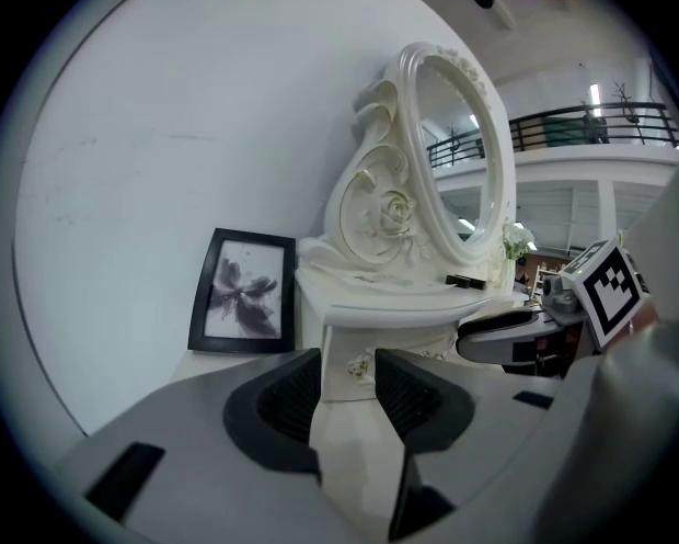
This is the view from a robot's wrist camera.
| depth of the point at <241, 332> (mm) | 158 |
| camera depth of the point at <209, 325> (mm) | 148 |
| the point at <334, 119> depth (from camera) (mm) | 217 |
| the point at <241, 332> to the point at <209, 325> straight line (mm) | 36 |
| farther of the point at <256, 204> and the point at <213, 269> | point at <256, 204> |
